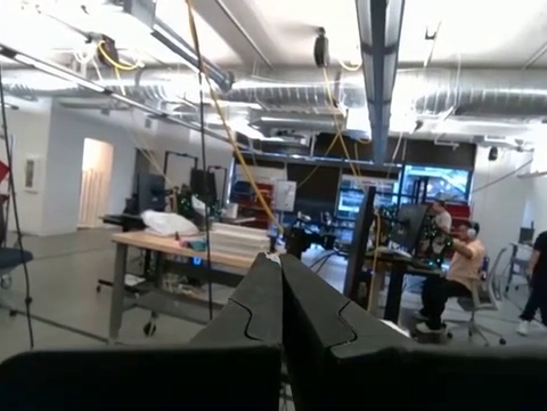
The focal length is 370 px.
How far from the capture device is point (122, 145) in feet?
20.342

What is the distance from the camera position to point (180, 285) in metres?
3.636

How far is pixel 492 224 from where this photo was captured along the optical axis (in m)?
5.477

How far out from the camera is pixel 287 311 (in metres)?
0.085

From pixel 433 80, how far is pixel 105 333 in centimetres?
424.6

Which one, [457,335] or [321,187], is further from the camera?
[321,187]

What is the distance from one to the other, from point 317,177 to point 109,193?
11.576ft

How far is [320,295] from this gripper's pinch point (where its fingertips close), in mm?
33

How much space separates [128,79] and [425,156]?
433.8 centimetres

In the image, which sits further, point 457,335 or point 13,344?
point 457,335

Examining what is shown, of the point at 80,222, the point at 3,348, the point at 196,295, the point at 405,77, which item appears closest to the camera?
the point at 3,348

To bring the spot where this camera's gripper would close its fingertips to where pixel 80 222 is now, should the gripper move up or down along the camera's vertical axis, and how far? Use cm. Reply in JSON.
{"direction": "down", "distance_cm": 26.5}

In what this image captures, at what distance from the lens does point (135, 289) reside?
3526 mm

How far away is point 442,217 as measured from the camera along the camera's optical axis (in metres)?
3.854

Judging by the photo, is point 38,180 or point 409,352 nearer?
point 409,352

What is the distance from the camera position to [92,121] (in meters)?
6.080

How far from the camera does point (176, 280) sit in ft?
11.969

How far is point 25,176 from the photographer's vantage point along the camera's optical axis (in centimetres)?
576.1

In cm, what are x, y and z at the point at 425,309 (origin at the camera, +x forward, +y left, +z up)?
(402.9, -161.7, -111.5)

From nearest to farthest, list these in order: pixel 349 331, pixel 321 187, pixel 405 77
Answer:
1. pixel 349 331
2. pixel 405 77
3. pixel 321 187

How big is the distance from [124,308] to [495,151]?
5.415 metres

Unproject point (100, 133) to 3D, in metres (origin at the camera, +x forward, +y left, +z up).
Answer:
(6.113, 2.950, 1.235)

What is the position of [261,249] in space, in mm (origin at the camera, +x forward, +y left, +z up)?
(2492, 85, -296)

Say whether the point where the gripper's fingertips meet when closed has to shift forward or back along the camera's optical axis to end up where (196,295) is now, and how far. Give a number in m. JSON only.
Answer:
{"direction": "forward", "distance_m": 3.521}

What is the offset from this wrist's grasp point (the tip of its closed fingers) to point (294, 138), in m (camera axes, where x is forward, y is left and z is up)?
(5.489, -0.303, 1.020)

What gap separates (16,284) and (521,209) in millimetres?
6643

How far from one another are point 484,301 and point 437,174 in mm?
2113
